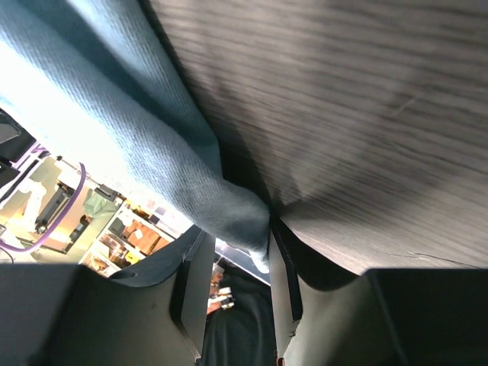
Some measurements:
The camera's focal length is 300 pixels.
i need the depth for the cloth at (90, 83) -> Maybe 7.0 cm.
The cloth at (90, 83), relative to the gripper: left side or right side? -> Left, I think.
